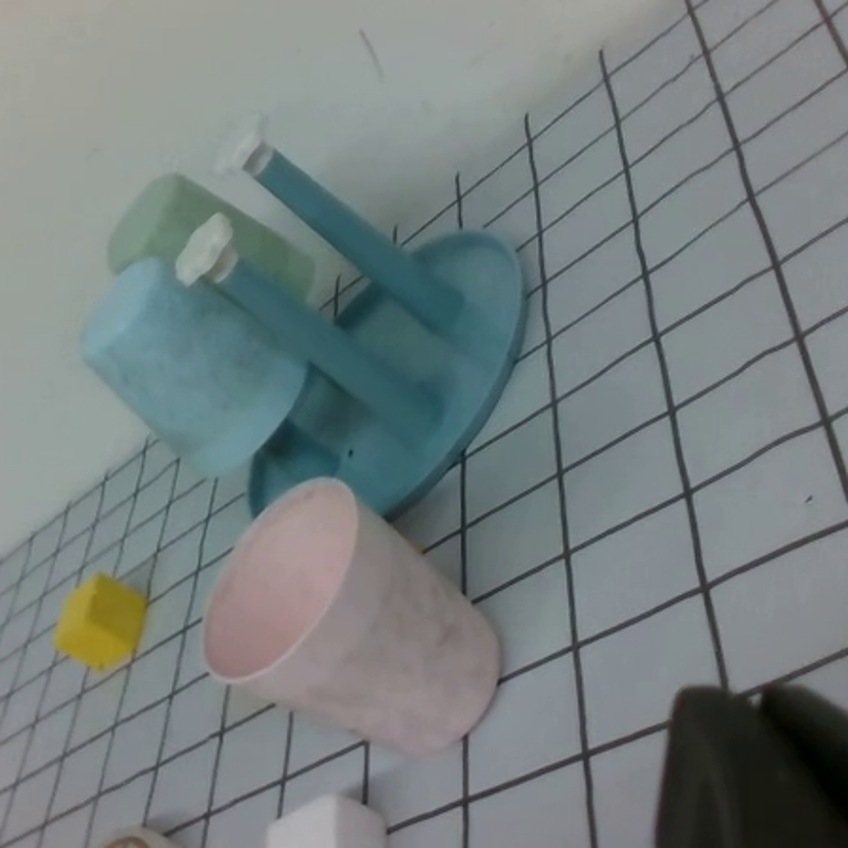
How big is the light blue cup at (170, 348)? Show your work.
True span ≈ 9.9 cm
Endpoints: (105, 293), (271, 434)
Span in pixels = sqrt((271 - 105)^2 + (434 - 293)^2) = 218 px
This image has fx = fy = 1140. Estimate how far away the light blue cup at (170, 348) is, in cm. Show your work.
Depth = focal length * true span / span in pixels = 1140 * 9.9 / 218 = 51.8 cm
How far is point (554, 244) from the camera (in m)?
0.546
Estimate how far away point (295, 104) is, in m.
0.657
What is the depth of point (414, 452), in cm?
53.8
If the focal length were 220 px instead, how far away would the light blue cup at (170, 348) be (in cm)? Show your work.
Depth = focal length * true span / span in pixels = 220 * 9.9 / 218 = 10.0 cm
